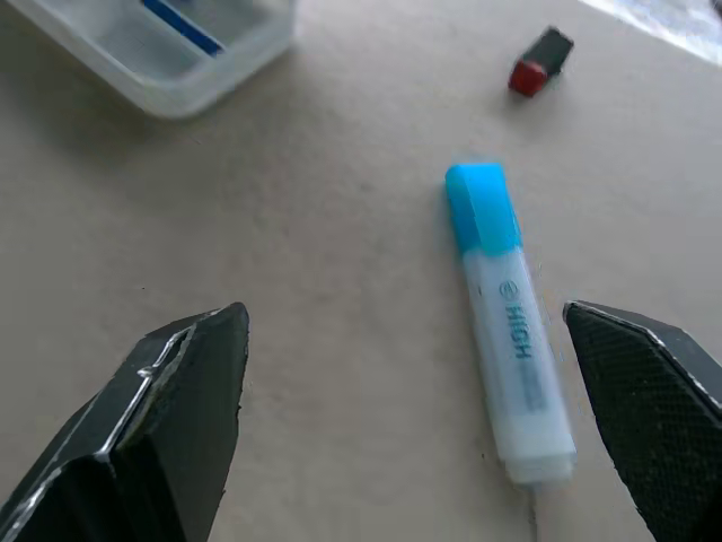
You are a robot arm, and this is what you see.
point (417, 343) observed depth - 6.5 inches.
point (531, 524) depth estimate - 5.5 inches.
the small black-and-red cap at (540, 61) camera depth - 8.3 inches.
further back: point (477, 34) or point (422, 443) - Point (477, 34).
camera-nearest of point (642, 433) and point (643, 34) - Point (642, 433).
